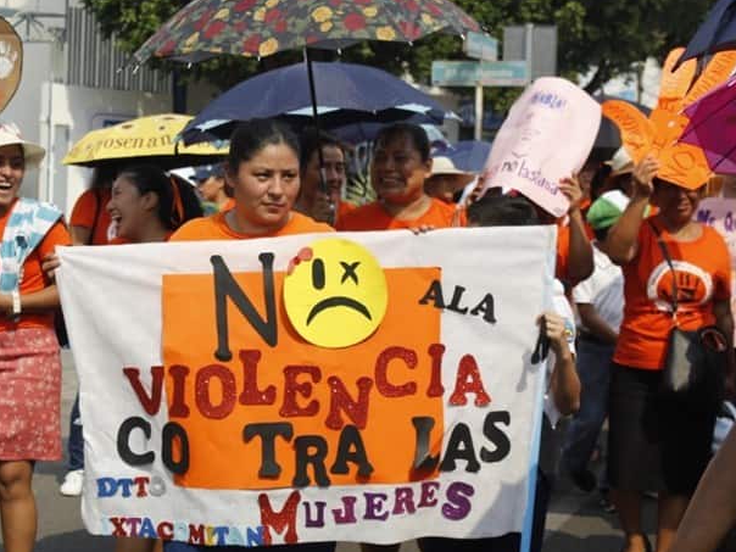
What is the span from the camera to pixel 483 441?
407 cm

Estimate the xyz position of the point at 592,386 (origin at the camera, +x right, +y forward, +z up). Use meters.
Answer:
(1.20, 7.59, -0.59)

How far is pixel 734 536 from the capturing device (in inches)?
103

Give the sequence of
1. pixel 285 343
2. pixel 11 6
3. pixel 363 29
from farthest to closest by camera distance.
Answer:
1. pixel 11 6
2. pixel 363 29
3. pixel 285 343

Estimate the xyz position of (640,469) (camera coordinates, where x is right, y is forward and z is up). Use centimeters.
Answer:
(112, 585, -80)

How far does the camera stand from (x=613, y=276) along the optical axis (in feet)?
24.7

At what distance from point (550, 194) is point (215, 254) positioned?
160cm

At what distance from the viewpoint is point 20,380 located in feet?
17.6

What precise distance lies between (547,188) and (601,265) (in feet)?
7.97

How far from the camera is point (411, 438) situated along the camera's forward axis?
13.2 ft

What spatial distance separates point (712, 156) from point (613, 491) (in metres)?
2.55

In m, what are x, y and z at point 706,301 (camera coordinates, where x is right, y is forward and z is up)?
(1.39, 5.90, -0.11)

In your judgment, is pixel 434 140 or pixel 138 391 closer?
pixel 138 391

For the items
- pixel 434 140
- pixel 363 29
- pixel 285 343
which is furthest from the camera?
pixel 434 140

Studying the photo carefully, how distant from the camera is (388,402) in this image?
158 inches

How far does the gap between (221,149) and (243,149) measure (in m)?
3.32

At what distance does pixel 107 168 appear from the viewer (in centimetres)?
703

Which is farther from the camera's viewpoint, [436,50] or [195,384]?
[436,50]

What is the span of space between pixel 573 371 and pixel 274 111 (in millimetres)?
3042

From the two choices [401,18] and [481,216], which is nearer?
[481,216]

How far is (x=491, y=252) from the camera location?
406cm

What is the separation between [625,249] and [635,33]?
21.4m

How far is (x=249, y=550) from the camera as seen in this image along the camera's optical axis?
4010 mm
